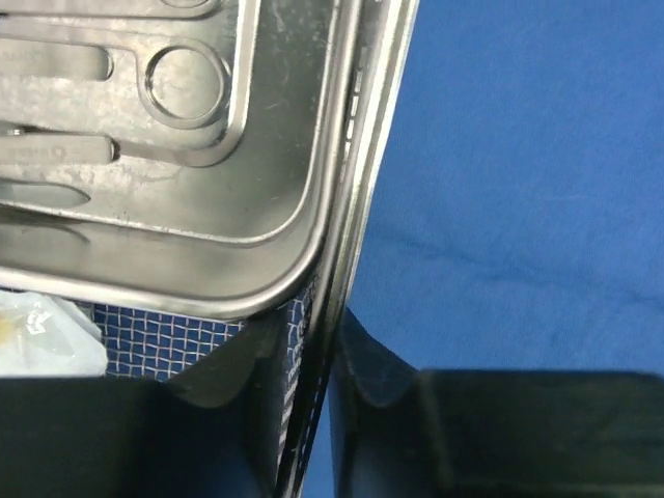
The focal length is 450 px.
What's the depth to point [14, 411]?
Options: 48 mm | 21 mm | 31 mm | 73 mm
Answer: 31 mm
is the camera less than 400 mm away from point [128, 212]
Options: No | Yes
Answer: Yes
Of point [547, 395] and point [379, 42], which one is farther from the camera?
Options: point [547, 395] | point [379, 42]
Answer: point [379, 42]
